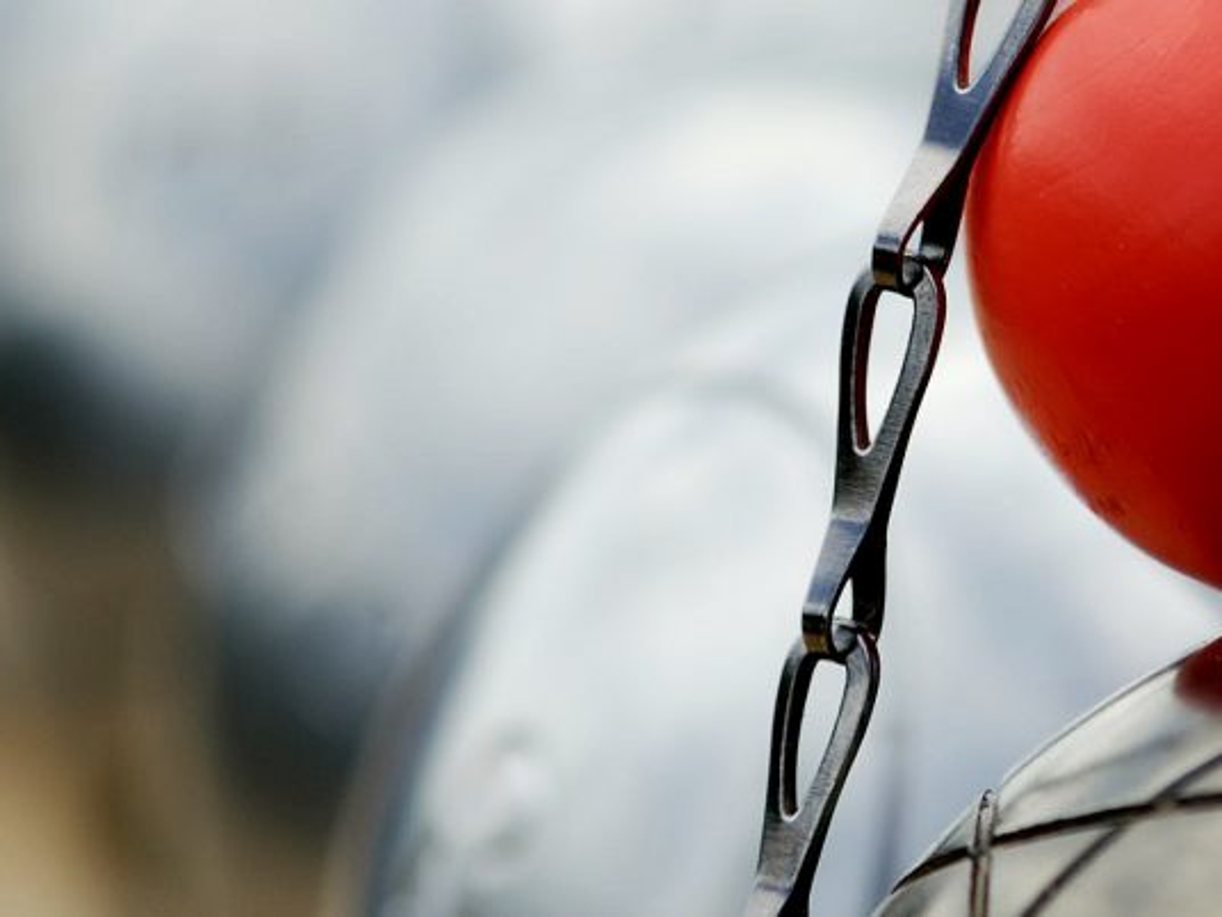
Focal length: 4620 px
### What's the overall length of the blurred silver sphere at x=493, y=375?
roughly 0.068m

